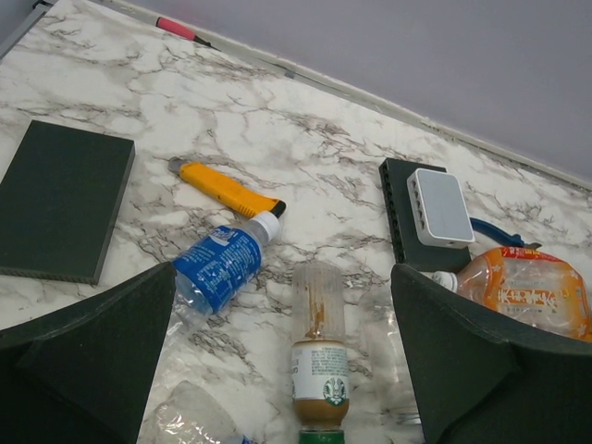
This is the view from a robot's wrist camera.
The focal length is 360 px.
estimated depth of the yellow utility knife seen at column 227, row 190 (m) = 0.410
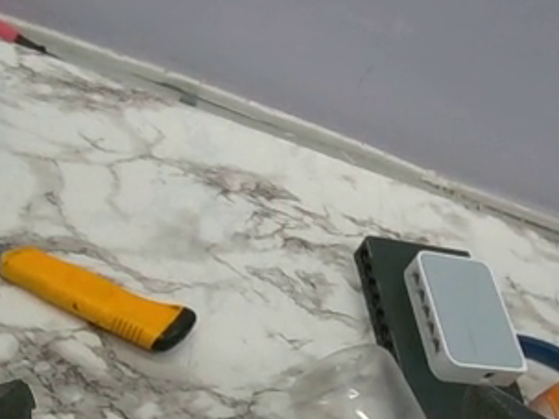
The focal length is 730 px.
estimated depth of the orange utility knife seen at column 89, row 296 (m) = 0.449
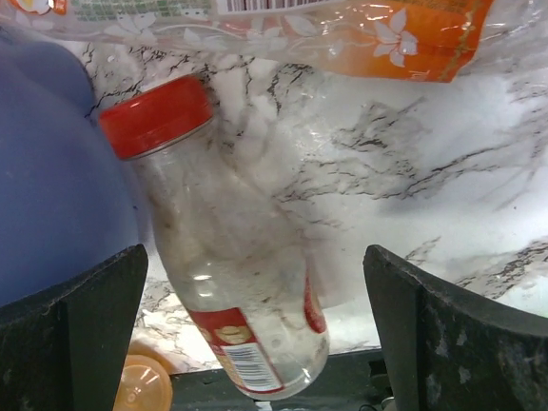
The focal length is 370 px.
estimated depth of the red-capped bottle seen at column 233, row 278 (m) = 0.147
